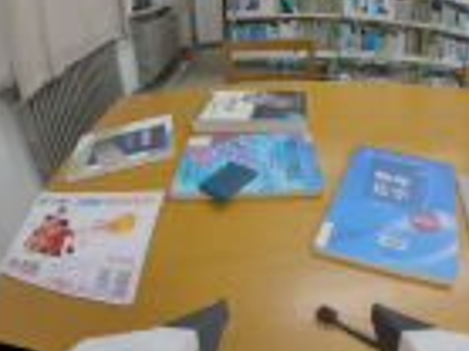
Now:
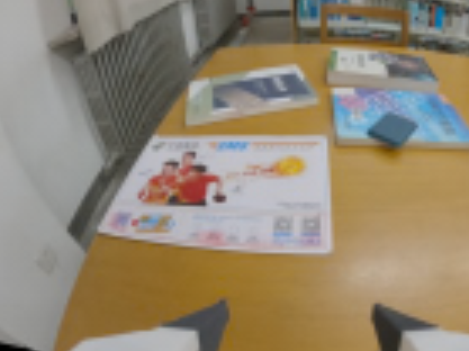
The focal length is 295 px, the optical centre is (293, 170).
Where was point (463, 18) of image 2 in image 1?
[400, 38]
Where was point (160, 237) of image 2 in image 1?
[31, 279]
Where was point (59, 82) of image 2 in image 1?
[1, 127]
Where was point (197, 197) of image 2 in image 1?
[56, 248]
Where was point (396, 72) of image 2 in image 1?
[261, 114]
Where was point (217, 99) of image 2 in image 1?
[93, 156]
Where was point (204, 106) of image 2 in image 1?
[80, 163]
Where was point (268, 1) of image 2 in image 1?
[210, 33]
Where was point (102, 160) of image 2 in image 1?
hidden
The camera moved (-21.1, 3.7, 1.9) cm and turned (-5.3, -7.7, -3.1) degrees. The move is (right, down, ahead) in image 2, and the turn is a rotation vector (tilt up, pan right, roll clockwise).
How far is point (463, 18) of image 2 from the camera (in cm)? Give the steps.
In image 1: (400, 38)
Lens distortion: too large to triangulate
Depth by eye ≈ 202.5 cm
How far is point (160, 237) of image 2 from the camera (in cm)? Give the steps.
In image 1: (31, 279)
Lens distortion: too large to triangulate
Depth by eye ≈ 33.8 cm
